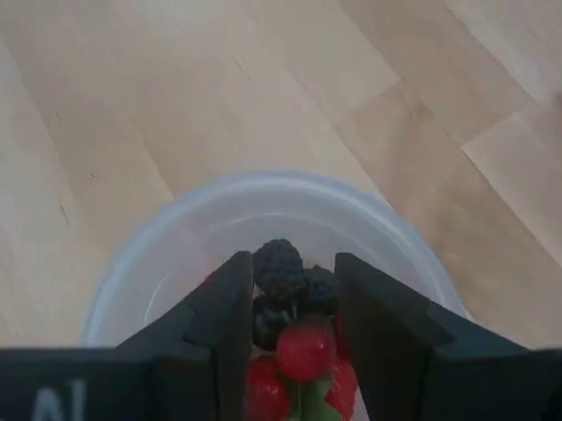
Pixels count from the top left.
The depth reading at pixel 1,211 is 21.2 cm.
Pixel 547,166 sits 19.3 cm from the camera.
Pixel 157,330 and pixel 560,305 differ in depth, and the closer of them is pixel 157,330.
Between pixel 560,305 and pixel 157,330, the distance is 18.8 cm.
